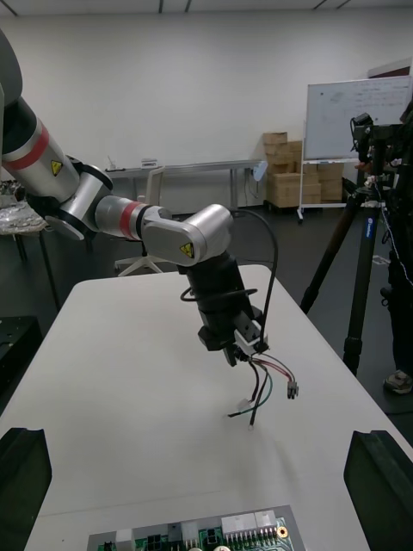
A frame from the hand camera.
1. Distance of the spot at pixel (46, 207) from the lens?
Around 0.6 metres.
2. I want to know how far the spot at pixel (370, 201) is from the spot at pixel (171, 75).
~4.3 metres
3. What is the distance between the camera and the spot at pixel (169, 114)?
It's 4.6 metres away.
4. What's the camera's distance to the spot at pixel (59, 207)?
0.6 metres, roughly.
